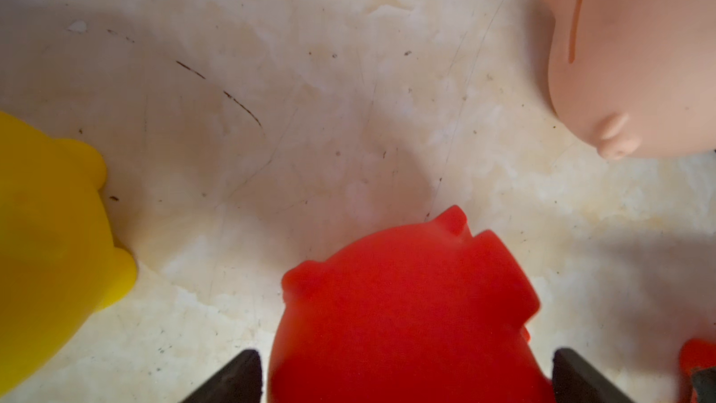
To face the yellow piggy bank at x=48, y=267 head-on, the arm should shift in its camera frame up.
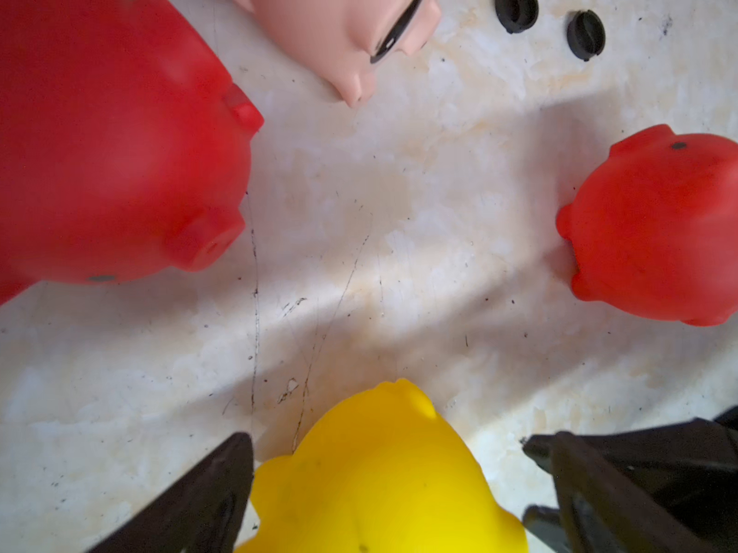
To face the red piggy bank at x=667, y=223 head-on, the arm should shift in its camera frame up.
